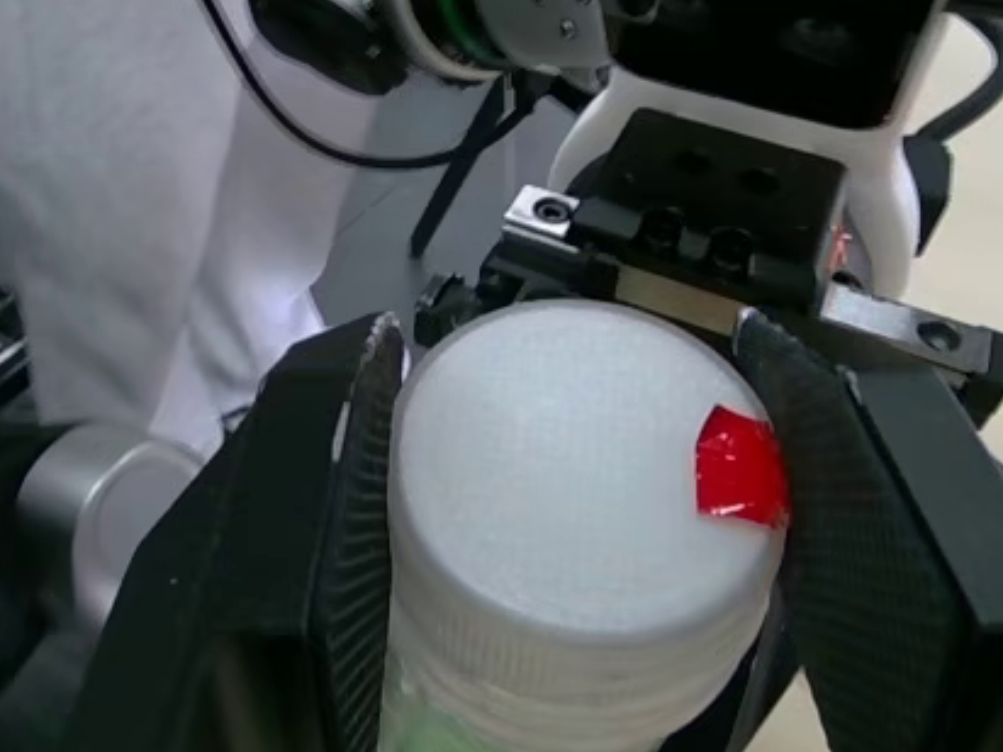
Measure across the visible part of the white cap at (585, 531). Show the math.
Physical size ≈ 3.3 cm
Edge pixels: (393, 531), (777, 531)
Apparent size = 777 - 393 = 384 px
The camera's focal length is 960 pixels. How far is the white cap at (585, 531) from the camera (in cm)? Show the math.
Distance from the camera = focal length · physical size / apparent size = 960 · 3.3 / 384 = 8.2 cm
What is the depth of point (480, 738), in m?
0.094
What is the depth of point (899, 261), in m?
0.152
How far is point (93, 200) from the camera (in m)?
0.707
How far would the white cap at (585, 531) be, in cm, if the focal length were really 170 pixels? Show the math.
Distance from the camera = focal length · physical size / apparent size = 170 · 3.3 / 384 = 1.5 cm
